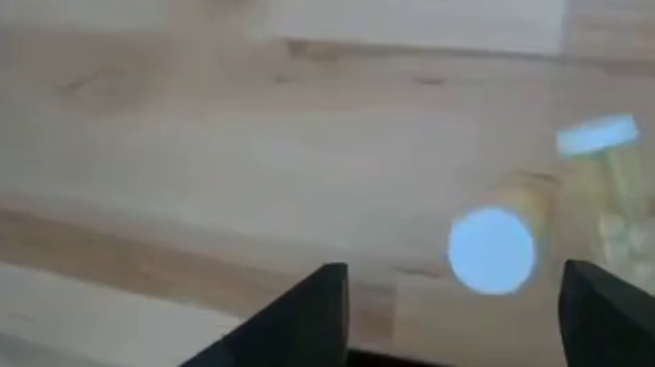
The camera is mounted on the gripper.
the white cap at (x=494, y=255) measured width (cm) ... 3
front-most of the white cap at (x=494, y=255), the yellowish bottle at (x=612, y=238) ... white cap
